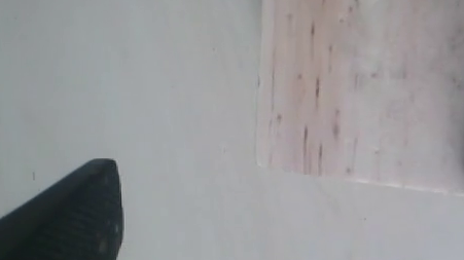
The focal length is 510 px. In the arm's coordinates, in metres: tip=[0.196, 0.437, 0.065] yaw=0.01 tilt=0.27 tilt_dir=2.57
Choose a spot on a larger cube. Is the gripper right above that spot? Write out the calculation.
Larger cube: pixel (378, 71)
Spot straight below the gripper: (311, 159)
Error right in the image ≈ 0.016 m
Error up in the image ≈ 0.026 m
Image right, in the arm's axes = (cos(yaw), sin(yaw)) = (cos(0.01), sin(0.01)) = (1.000, 0.010)
Image up, in the arm's axes = (-sin(yaw), cos(yaw)) = (-0.010, 1.000)
Move = error right × image right + error up × image up = 0.016 × (1.000, 0.010) + 0.026 × (-0.010, 1.000) = (0.016, 0.026) m
Target = tip + move = (0.196, 0.437) + (0.016, 0.026) = (0.212, 0.463) m
Length of the move = √(0.016² + 0.026²) = 0.031 m
Lined up (within 0.02 m)? 0.031 ≥ 0.02, so no
